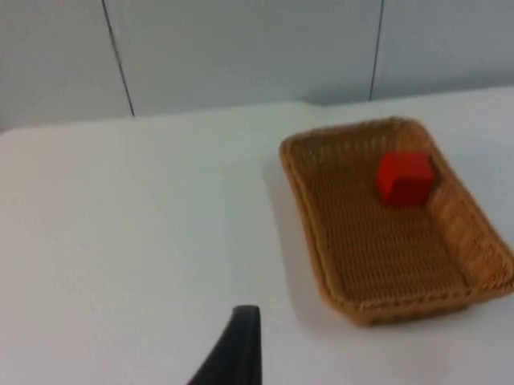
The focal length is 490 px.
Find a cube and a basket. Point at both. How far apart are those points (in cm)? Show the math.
Cube: at (405, 174), depth: about 58.7 cm
Basket: at (389, 264), depth: about 55.2 cm
Offset in the image plane: about 10.6 cm
Depth offset = 58.7 - 55.2 = 3.5 cm
Total distance = sqrt(offset in the image plane^2 + depth offset^2) = sqrt(10.6^2 + 3.5^2) = 11.2 cm
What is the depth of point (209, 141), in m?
0.76
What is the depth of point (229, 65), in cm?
79.9
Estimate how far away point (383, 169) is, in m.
0.62
